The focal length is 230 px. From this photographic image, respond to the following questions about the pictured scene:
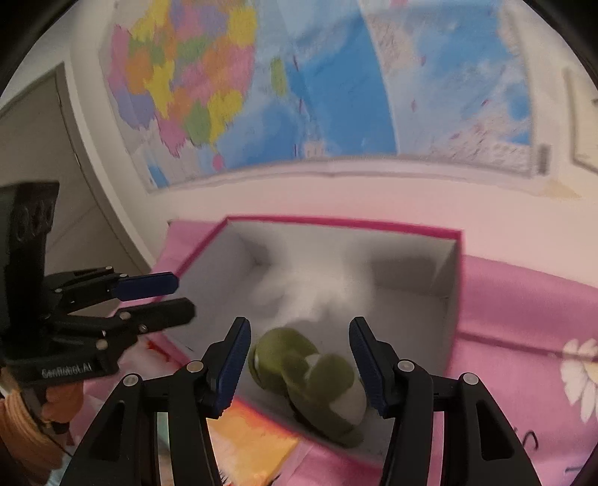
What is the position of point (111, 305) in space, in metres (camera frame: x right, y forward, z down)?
(-1.178, 1.066, 0.264)

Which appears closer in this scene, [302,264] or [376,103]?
[376,103]

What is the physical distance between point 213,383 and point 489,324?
24.5cm

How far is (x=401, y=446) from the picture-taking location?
40mm

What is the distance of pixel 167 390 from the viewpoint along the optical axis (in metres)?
0.064

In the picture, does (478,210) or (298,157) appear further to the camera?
(298,157)

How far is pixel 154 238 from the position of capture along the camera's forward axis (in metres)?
0.944

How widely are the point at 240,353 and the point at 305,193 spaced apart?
227mm

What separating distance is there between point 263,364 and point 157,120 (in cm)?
48.6

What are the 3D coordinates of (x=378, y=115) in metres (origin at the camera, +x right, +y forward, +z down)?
(0.069, 0.166, -0.131)

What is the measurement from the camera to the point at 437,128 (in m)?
0.143

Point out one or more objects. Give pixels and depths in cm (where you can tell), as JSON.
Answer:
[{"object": "frog", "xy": [299, 359]}, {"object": "pink flowered cloth", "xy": [523, 321]}, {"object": "door", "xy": [34, 149]}, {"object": "box", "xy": [336, 221], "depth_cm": 21.5}]

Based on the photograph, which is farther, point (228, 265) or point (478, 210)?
point (228, 265)

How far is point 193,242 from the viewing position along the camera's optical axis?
1.589 feet

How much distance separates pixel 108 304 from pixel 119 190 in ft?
2.306

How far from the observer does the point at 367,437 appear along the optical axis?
140 millimetres

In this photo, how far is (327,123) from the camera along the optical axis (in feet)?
0.651

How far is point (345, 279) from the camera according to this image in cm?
26.6
